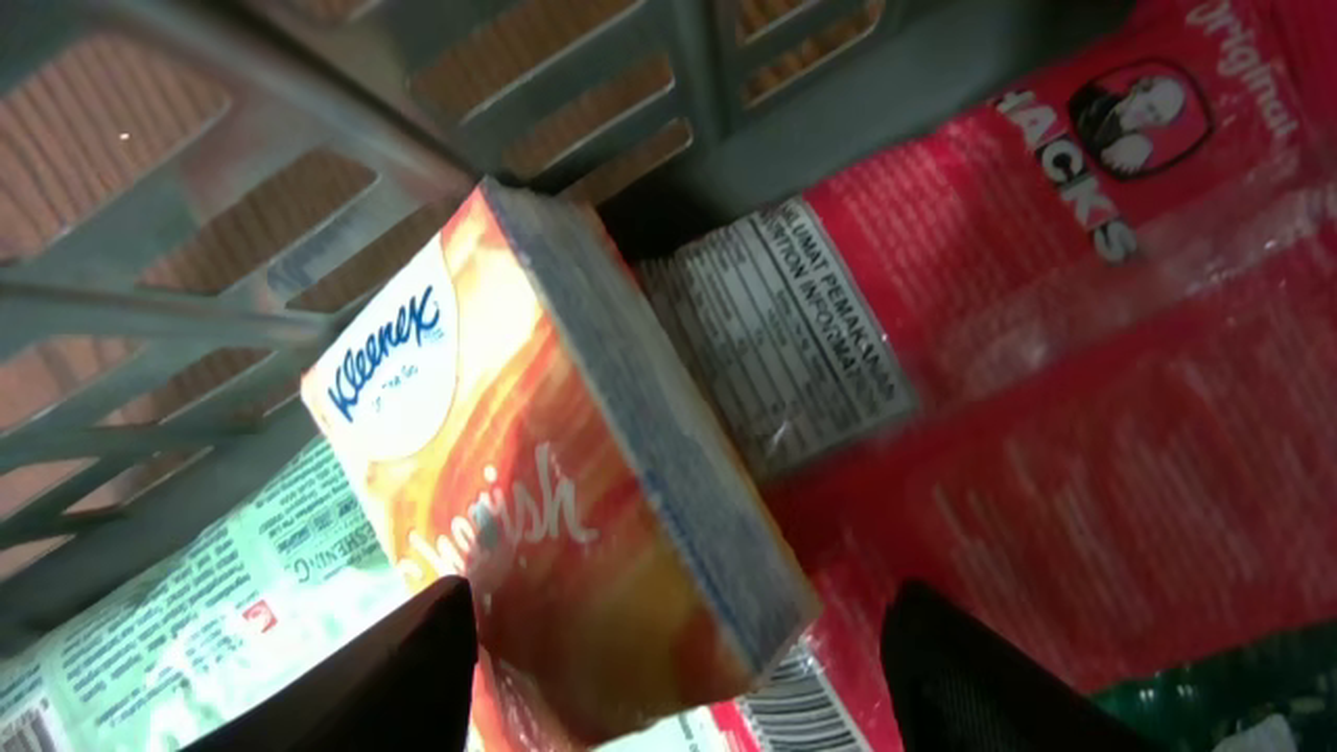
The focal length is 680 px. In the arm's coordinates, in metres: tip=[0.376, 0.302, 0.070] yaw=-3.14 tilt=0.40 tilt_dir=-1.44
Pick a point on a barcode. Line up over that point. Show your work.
Barcode: pixel (801, 721)
Where the gripper would land: (666, 616)
Gap right in the picture ≈ 0.022 m
Gap up in the picture ≈ -0.027 m
Picture right, in the arm's axes = (cos(yaw), sin(yaw)) = (cos(-3.14), sin(-3.14)) = (-1.000, -0.002)
Picture up, in the arm's axes = (-sin(yaw), cos(yaw)) = (0.002, -1.000)
Move = gap right * picture right + gap up * picture up = 0.022 * (-1.000, -0.002) + (-0.027) * (0.002, -1.000) = (-0.022, 0.027) m
New position = tip + move = (0.376, 0.302) + (-0.022, 0.027) = (0.354, 0.329) m
Length of the move = sqrt((-0.022)^2 + 0.027^2) = 0.035 m
Lined up before moving (within 0.02 m)? 0.035 >= 0.02, so no
